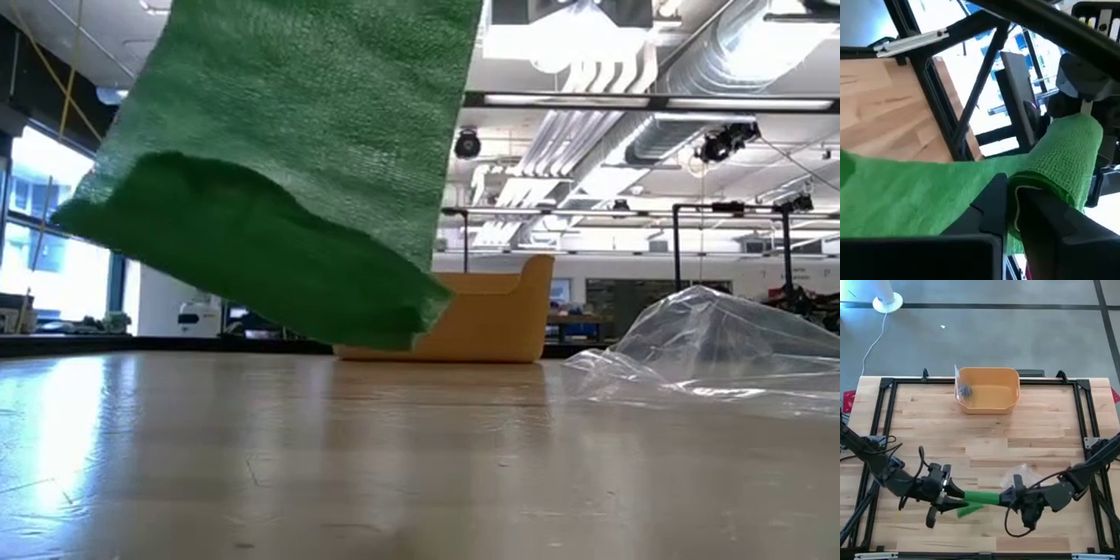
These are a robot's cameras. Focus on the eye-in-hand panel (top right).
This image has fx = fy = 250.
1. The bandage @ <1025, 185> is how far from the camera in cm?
9.2cm
